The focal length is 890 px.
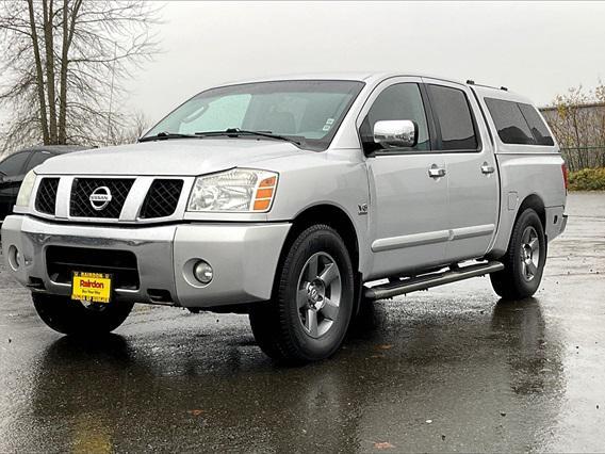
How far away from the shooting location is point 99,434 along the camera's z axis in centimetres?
422

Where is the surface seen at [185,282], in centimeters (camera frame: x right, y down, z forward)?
(-67, 32, 509)

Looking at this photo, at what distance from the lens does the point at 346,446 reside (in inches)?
159

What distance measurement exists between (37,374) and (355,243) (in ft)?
7.15

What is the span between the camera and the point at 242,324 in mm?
7033

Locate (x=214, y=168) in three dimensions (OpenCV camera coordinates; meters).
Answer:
(-0.51, -0.34, 5.17)

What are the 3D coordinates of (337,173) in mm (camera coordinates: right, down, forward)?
(222, -345, 5714)

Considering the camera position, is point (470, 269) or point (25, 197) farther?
point (470, 269)

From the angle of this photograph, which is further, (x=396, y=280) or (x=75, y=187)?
(x=396, y=280)

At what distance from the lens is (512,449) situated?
13.0 feet

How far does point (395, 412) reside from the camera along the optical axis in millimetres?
4553

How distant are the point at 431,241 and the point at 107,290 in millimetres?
2556

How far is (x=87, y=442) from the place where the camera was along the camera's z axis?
4.10 metres

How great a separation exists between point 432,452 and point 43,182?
127 inches

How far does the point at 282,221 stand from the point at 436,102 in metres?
2.44

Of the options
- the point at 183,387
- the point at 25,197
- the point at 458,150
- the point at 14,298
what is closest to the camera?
the point at 183,387

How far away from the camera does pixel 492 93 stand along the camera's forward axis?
827 cm

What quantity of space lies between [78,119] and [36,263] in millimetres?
25458

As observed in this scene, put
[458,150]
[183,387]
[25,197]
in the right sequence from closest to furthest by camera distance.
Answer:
[183,387] < [25,197] < [458,150]

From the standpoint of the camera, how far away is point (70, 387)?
5102 mm

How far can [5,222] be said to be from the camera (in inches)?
236

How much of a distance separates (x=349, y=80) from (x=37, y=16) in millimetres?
25500

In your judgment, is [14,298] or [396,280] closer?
[396,280]
